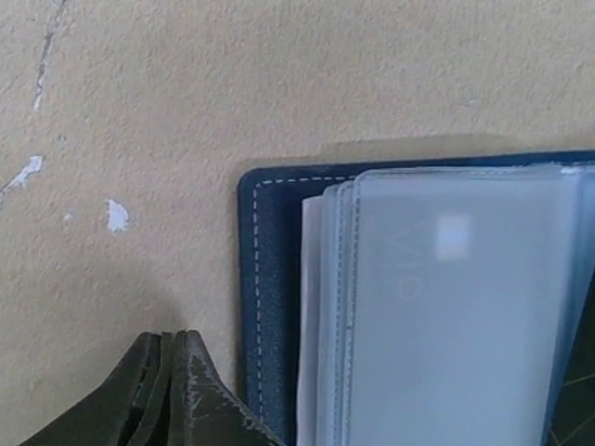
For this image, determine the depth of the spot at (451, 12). Somewhere near 162 millimetres.
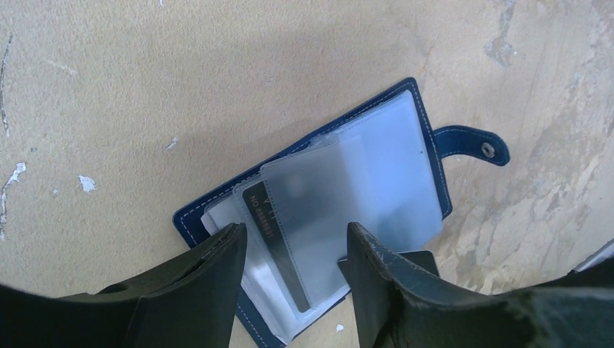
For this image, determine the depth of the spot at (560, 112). Somewhere near 278 millimetres.
